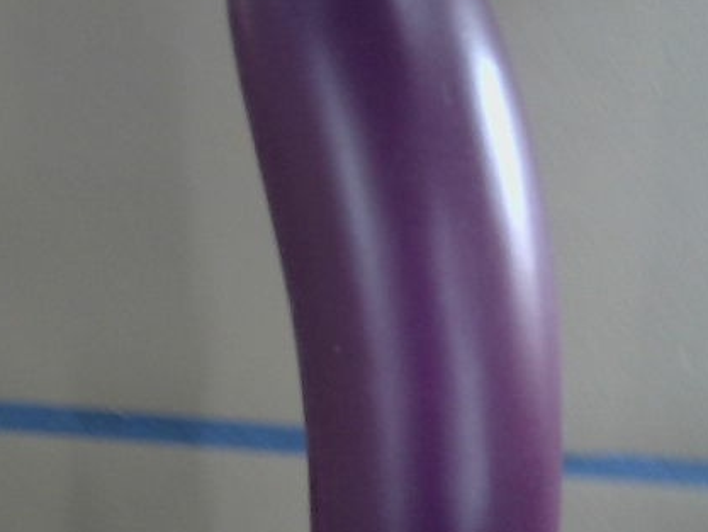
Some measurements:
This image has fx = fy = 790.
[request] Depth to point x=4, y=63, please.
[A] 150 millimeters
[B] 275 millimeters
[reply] [B] 275 millimeters
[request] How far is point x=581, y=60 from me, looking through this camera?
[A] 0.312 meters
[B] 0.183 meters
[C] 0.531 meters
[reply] [A] 0.312 meters
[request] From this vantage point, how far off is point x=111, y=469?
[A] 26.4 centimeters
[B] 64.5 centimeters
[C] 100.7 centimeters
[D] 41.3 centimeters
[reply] [A] 26.4 centimeters
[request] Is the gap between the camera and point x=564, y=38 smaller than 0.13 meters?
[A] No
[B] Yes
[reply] [A] No
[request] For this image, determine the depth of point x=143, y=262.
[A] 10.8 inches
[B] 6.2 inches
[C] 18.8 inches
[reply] [A] 10.8 inches
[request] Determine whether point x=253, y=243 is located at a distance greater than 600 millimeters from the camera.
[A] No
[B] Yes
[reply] [A] No
